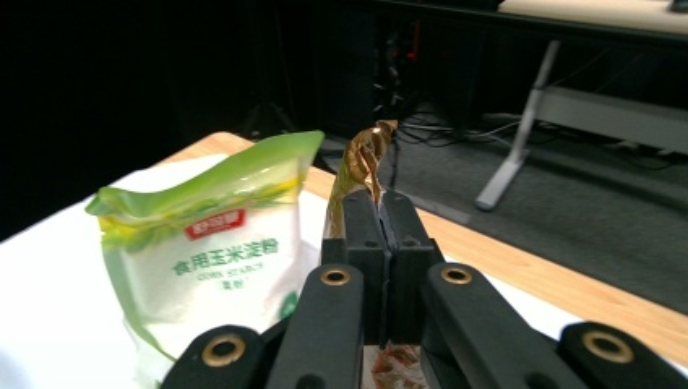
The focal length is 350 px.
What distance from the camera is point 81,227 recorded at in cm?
43.2

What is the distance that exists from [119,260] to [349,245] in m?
0.193

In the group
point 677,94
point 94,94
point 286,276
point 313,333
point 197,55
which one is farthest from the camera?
point 677,94

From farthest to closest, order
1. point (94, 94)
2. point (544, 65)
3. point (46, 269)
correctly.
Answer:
point (544, 65), point (94, 94), point (46, 269)

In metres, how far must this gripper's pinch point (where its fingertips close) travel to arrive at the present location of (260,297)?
0.169

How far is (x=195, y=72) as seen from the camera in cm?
123.1

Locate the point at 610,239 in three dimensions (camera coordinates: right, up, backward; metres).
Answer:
(0.989, -0.165, -1.292)

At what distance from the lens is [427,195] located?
150.2 centimetres

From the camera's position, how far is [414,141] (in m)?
1.828

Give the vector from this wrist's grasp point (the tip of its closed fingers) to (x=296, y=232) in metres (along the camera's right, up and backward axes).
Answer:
(-0.044, -0.022, -0.151)

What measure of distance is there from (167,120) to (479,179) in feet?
4.217

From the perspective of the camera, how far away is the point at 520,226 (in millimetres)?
1352

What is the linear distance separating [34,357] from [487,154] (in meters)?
1.758

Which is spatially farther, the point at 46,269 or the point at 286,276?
the point at 46,269

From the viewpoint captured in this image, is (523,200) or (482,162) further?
(482,162)

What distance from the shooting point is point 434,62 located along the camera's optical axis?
1.856m

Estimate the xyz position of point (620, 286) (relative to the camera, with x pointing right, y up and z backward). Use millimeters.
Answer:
(904, -299, -1140)

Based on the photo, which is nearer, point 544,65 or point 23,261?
point 23,261

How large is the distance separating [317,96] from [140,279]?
1.556m

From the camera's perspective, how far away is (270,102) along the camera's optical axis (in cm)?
145.8

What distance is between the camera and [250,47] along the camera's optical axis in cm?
130.6

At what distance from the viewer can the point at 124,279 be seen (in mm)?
220

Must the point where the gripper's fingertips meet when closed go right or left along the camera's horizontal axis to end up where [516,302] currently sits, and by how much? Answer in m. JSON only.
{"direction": "right", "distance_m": 0.161}

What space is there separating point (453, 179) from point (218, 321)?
1.464 metres

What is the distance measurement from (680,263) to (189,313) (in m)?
1.593

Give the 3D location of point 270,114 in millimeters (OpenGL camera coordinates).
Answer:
(-308, 340, -1491)

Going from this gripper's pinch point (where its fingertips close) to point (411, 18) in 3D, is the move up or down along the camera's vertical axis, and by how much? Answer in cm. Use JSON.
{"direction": "up", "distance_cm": 49.9}
